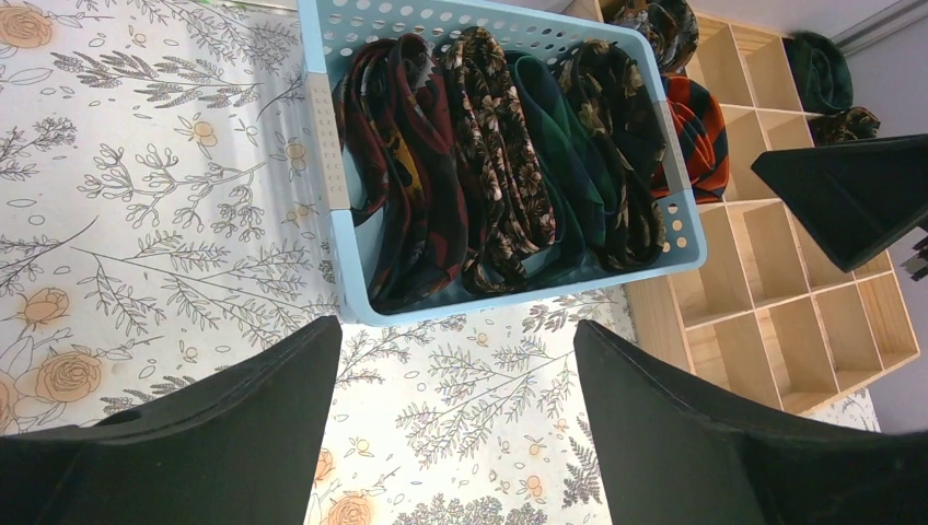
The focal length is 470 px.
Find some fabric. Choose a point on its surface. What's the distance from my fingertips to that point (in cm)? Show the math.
Where the fingertips would meet: pixel (459, 327), depth ≈ 14.9 cm
Fabric: pixel (700, 133), depth ≈ 46.5 cm
Ahead = object depth - fingertip depth = 46.5 - 14.9 = 31.6 cm
Right of the fingertips ≈ 23.6 cm
Down from the fingertips ≈ -15.2 cm
Distance = √(ahead² + right² + down²) = √(31.6² + 23.6² + (-15.2)²) = 42.3 cm
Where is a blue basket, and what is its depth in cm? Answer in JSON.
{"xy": [346, 27], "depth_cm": 31.1}
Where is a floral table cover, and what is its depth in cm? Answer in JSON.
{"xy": [165, 248], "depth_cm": 27.8}
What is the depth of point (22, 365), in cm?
23.8
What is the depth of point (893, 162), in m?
0.214
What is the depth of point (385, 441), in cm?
31.5
